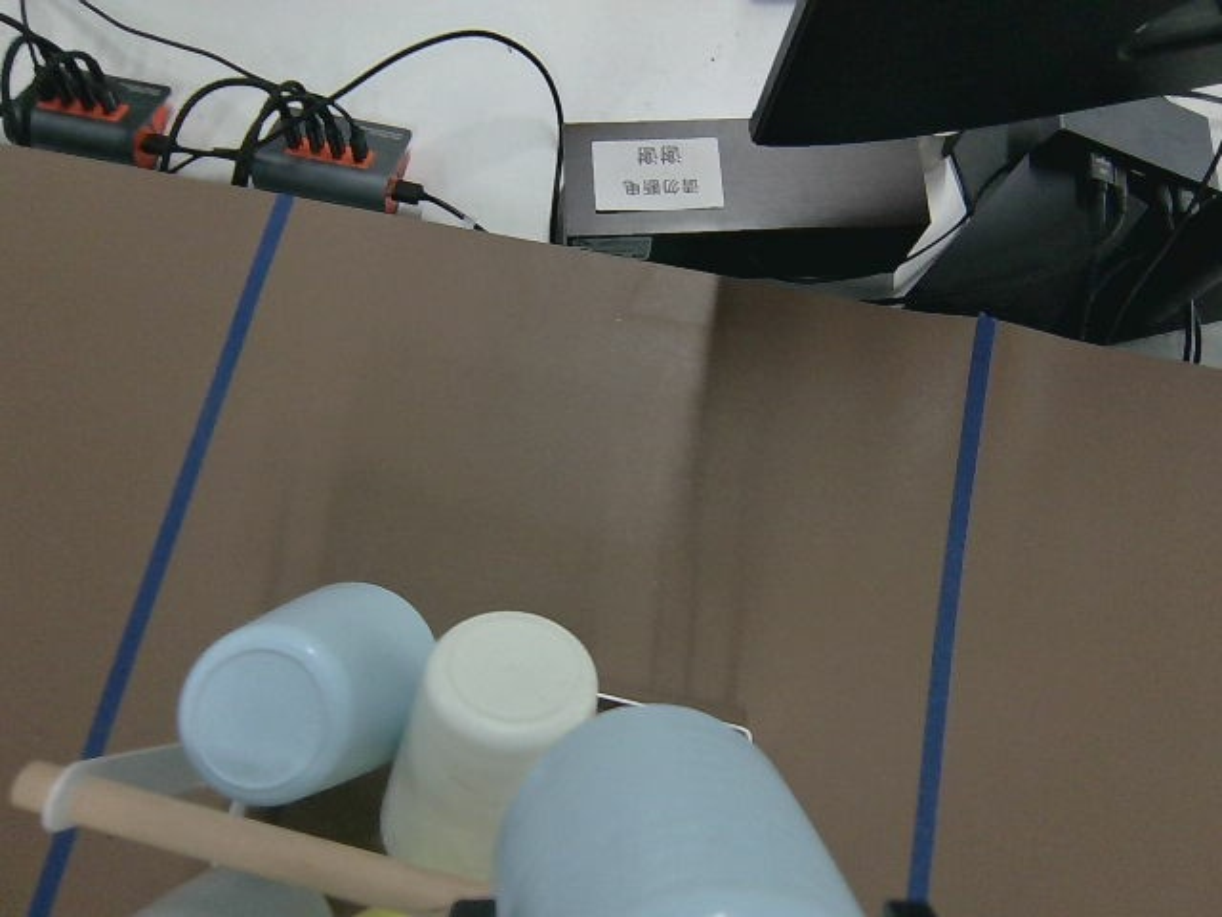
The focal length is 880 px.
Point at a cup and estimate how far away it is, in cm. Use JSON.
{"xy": [294, 705], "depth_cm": 27.7}
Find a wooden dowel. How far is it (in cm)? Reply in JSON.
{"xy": [176, 826], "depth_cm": 25.6}
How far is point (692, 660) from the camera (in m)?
0.44
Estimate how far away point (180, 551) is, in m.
0.45
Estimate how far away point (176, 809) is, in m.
0.26
